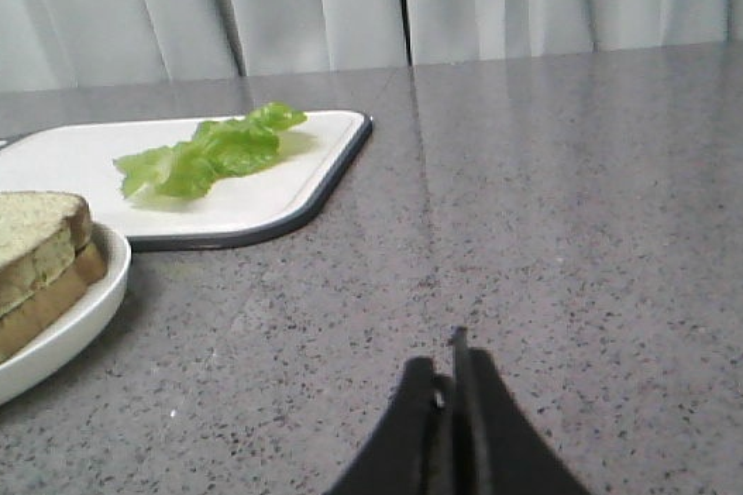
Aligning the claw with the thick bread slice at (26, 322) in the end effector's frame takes 184 millimeters left and 80 millimeters down.
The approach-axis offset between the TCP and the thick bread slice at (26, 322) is 172 millimeters.
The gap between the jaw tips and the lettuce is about 403 millimeters.
